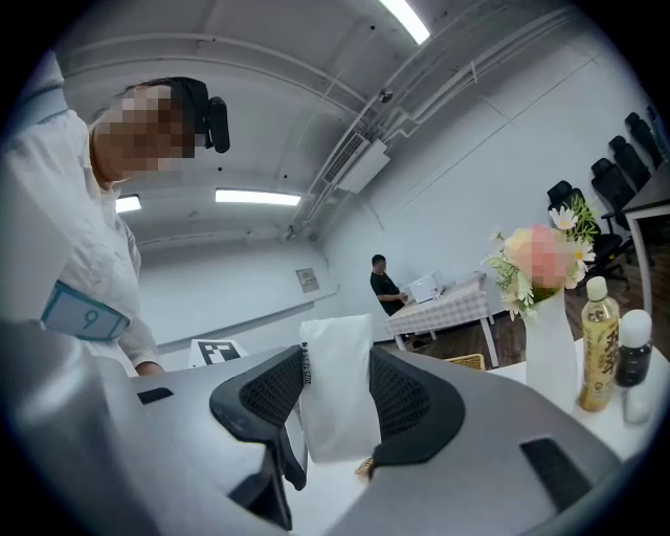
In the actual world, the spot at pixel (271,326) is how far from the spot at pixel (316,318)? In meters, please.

around 0.950 m

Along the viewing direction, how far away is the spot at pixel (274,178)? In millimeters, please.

around 2398 mm

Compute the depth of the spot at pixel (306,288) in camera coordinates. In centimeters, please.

around 336.3 cm

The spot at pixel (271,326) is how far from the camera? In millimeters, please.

around 2699 mm

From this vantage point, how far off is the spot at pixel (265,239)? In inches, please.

around 129.3 in

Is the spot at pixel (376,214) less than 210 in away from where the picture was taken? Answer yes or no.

yes

